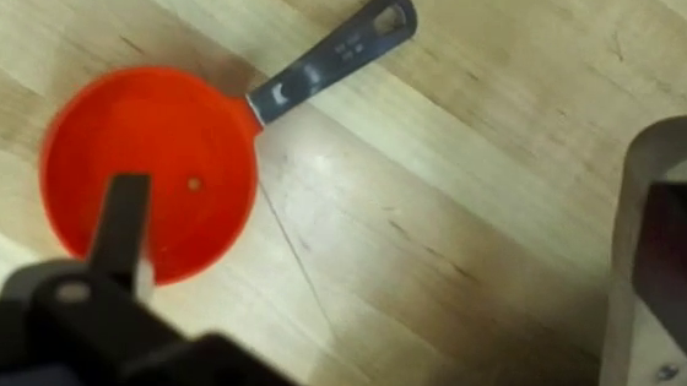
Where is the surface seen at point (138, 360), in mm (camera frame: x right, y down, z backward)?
(-22, 18, -95)

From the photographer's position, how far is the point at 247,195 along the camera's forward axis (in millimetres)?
310

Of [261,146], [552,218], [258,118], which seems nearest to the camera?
[258,118]

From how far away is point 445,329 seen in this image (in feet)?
1.200

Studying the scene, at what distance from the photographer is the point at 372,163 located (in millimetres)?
346

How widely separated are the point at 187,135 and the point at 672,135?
6.88 inches

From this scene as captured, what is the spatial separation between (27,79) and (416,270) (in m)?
0.165

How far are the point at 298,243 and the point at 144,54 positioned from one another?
0.305 ft

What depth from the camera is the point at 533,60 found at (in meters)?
0.348

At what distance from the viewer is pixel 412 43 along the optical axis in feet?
1.111

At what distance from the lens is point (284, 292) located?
351mm

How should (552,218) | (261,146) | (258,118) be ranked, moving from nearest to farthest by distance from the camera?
(258,118) → (261,146) → (552,218)

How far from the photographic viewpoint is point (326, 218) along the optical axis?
0.348 metres

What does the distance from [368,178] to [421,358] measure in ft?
0.249

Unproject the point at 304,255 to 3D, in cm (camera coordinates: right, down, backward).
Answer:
(-1.5, 2.4, -34.9)

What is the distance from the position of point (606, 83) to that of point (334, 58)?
110 mm

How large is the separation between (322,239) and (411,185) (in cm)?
4.0

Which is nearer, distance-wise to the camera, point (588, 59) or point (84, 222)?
point (84, 222)

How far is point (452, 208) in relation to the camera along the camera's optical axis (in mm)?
355

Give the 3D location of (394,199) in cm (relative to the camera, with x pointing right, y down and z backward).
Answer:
(1.9, 0.2, -35.1)

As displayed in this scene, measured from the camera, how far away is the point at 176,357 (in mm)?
95

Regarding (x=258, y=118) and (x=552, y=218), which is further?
(x=552, y=218)

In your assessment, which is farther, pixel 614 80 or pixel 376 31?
pixel 614 80
